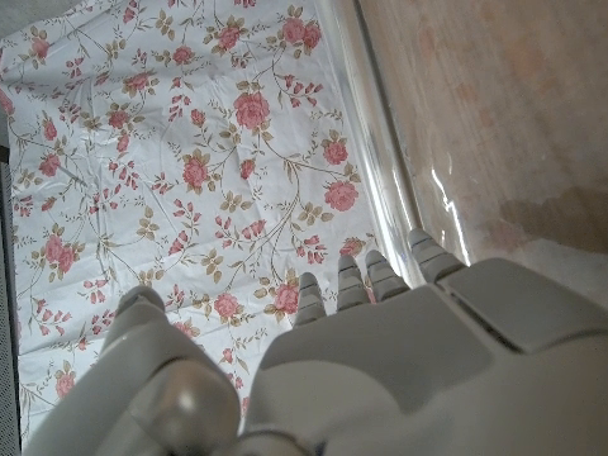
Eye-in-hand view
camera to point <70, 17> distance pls 80.9 centimetres
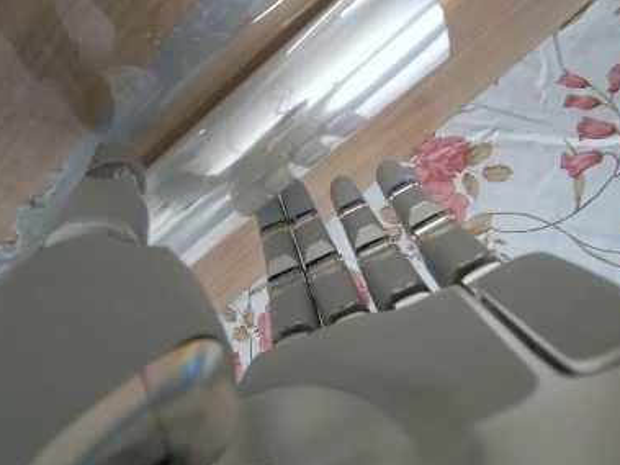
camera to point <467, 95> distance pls 33.4 centimetres
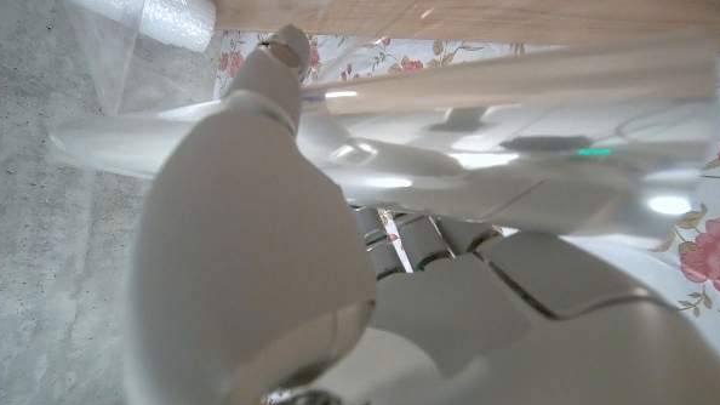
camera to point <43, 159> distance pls 61.4 centimetres
